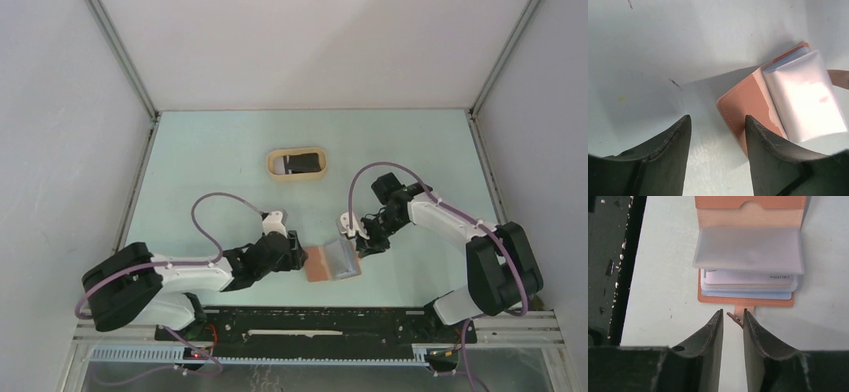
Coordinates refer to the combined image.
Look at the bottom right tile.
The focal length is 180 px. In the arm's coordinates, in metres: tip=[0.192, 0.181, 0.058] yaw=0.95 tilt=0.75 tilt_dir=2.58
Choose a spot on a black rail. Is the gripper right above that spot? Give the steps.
Black rail: pixel (597, 265)
Spot straight below the gripper: (735, 302)
Error right in the picture ≈ -0.161 m
Error up in the picture ≈ 0.041 m
Picture right, in the arm's axes = (cos(yaw), sin(yaw)) = (cos(0.95), sin(0.95)) = (0.582, 0.813)
Picture up, in the arm's axes = (-sin(yaw), cos(yaw)) = (-0.813, 0.582)
Move = error right · picture right + error up · picture up = -0.161 · (0.582, 0.813) + 0.041 · (-0.813, 0.582) = (-0.127, -0.107) m
Target = tip + move = (0.192, 0.181) + (-0.127, -0.107) = (0.065, 0.074) m
Length of the move = √((-0.127)² + (-0.107)²) = 0.166 m
Lined up (within 0.02 m)? 0.166 ≥ 0.02, so no
